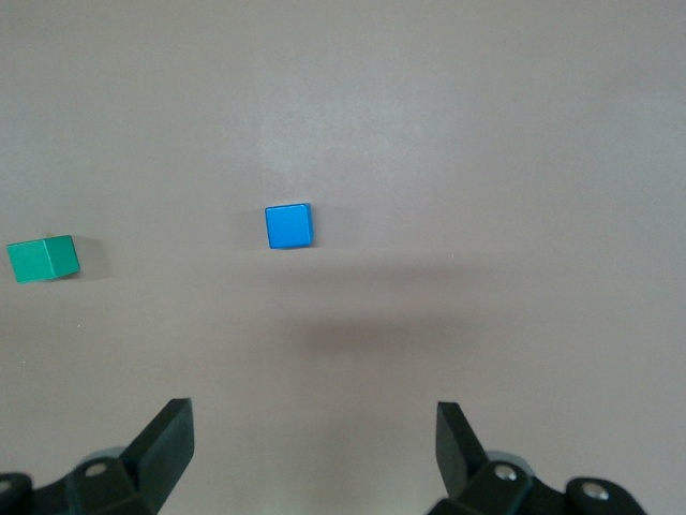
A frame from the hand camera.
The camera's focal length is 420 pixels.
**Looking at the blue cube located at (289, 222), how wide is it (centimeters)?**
5.4 cm.

